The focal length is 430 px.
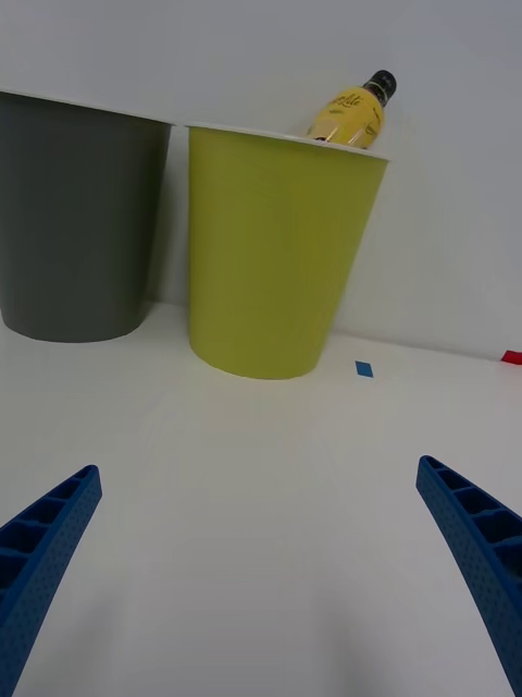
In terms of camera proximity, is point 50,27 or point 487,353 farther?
point 487,353

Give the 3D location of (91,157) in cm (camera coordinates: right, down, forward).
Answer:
(-14.7, -16.8, 37.0)

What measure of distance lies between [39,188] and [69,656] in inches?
13.77

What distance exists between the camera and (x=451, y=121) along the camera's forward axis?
48.3 cm

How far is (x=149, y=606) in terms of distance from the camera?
0.216m

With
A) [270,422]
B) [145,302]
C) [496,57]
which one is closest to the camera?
[270,422]

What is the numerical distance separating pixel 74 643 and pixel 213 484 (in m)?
0.125

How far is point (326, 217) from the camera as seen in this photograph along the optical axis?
1.226ft

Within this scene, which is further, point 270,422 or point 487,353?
point 487,353

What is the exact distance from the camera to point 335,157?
34.2 centimetres

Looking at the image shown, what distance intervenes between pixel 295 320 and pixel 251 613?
26.6cm

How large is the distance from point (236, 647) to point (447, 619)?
120 mm

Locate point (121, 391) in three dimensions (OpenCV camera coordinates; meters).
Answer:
(-0.126, 0.038, 0.387)

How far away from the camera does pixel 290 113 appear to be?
19.21 inches

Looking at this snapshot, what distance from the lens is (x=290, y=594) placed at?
9.22 inches

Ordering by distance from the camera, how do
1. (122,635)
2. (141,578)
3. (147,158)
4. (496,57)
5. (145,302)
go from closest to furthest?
(122,635)
(141,578)
(147,158)
(496,57)
(145,302)

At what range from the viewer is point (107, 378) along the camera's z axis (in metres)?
0.402

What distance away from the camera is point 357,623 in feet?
0.737

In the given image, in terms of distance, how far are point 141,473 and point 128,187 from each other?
269 mm

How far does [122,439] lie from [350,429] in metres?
0.199

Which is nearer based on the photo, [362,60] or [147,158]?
[147,158]

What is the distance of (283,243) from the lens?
0.379 m

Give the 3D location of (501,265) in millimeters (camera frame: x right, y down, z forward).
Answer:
(316, -110, 553)
